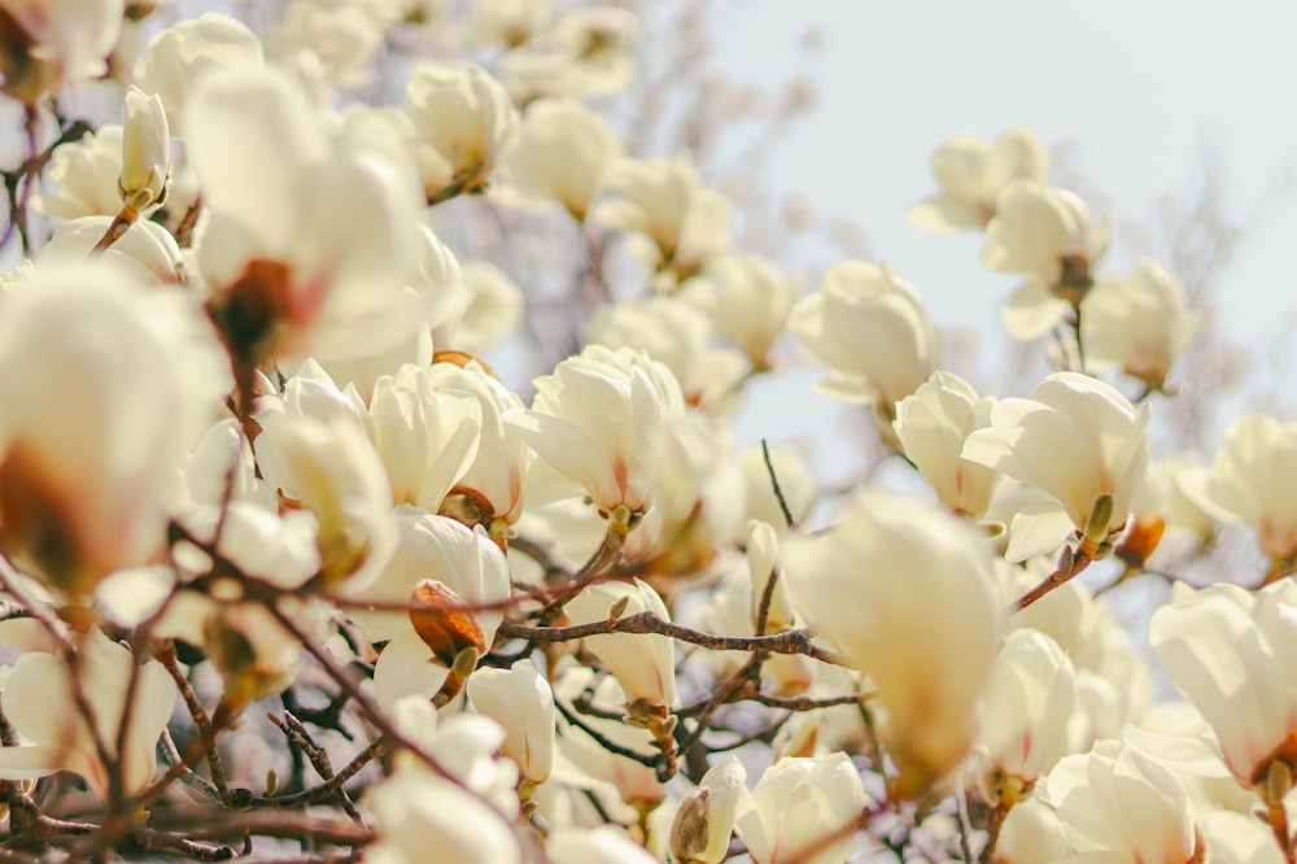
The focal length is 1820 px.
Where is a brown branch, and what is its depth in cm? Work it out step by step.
Position in the image: (678, 633)
Edge pixels: (499, 625), (844, 664)
Apparent size = √((844 − 499)² + (664 − 625)²) = 347 px
Real size ≈ 14.3 cm
Distance = focal length × real size ÷ apparent size = 1820 × 14.3 ÷ 347 = 75.0 cm
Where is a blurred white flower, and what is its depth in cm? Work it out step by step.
Position in the image: (298, 226)
Edge pixels: (218, 75), (363, 353)
Apparent size = √((363 − 218)² + (353 − 75)²) = 314 px
Real size ≈ 9.7 cm
Distance = focal length × real size ÷ apparent size = 1820 × 9.7 ÷ 314 = 56.2 cm
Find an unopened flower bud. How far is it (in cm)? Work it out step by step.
Position in the image: (144, 151)
Edge pixels: (142, 209), (143, 91)
Apparent size = √((143 − 142)² + (209 − 91)²) = 118 px
Real size ≈ 5.6 cm
Distance = focal length × real size ÷ apparent size = 1820 × 5.6 ÷ 118 = 86.4 cm
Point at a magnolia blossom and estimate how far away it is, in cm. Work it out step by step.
Position in the image: (905, 622)
Edge pixels: (861, 494), (952, 767)
Apparent size = √((952 − 861)² + (767 − 494)²) = 288 px
Real size ≈ 8.3 cm
Distance = focal length × real size ÷ apparent size = 1820 × 8.3 ÷ 288 = 52.5 cm
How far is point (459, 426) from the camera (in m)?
0.74
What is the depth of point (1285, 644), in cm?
70.2
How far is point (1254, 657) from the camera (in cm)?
70.2
